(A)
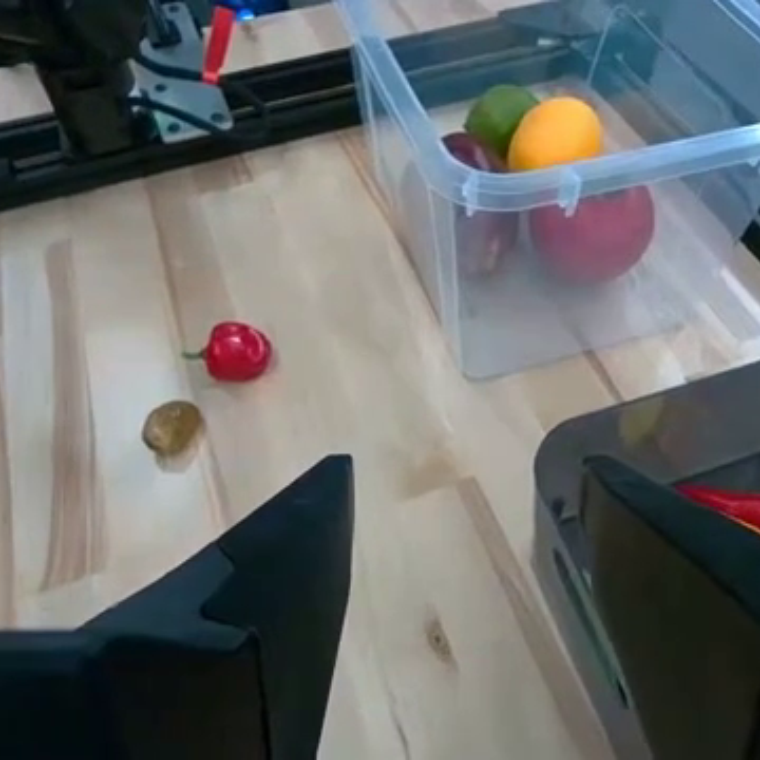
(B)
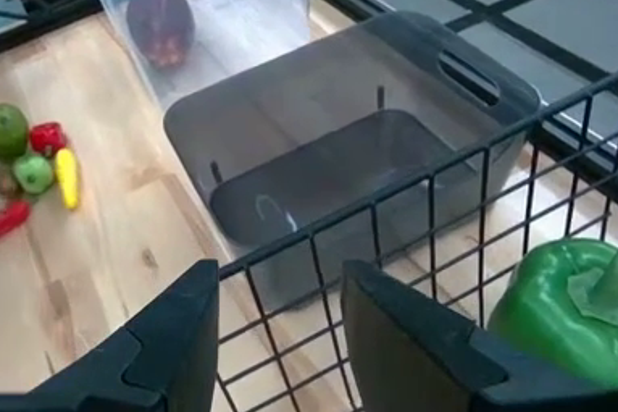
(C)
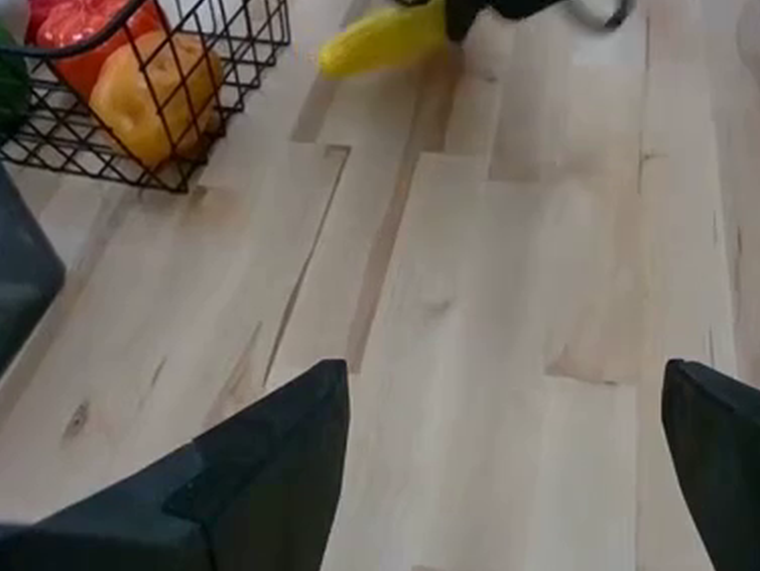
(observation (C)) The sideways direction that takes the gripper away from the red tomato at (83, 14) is right.
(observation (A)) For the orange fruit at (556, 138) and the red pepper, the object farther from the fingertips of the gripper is the orange fruit.
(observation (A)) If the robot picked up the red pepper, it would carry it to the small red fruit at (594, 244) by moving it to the right in the frame.
